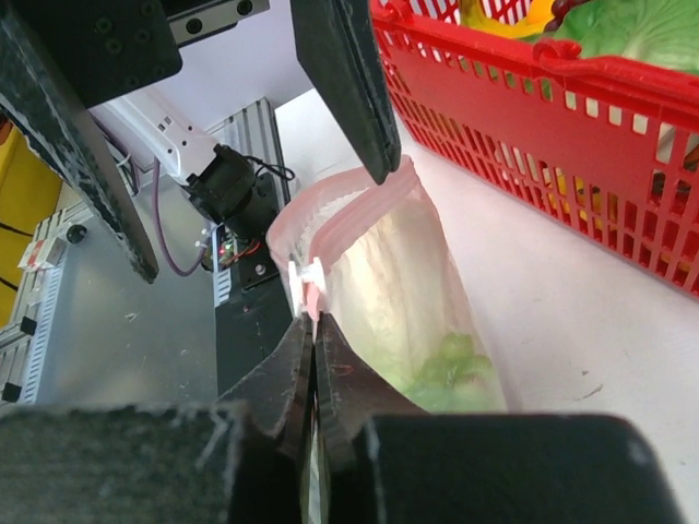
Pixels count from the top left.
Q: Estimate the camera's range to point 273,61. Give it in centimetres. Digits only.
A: 81
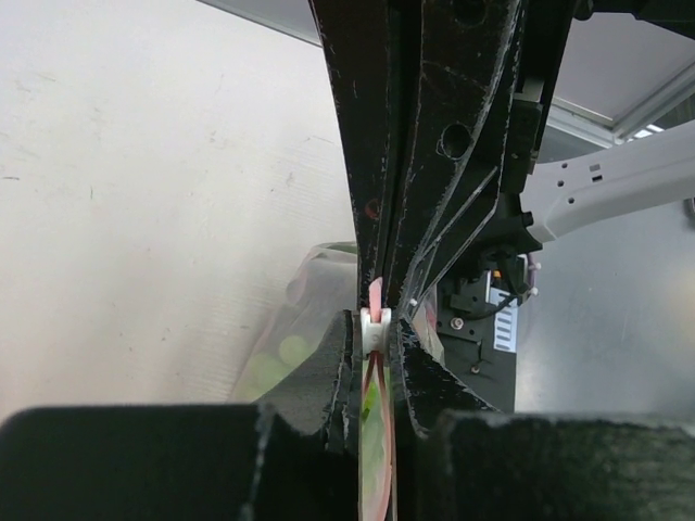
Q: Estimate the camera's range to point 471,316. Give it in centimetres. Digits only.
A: 53
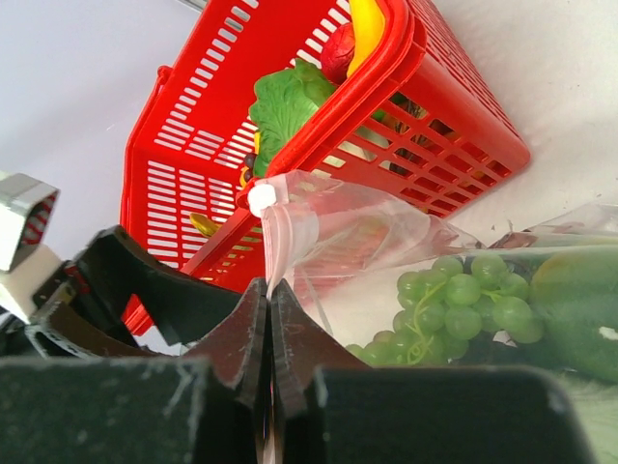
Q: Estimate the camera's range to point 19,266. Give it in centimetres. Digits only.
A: 20
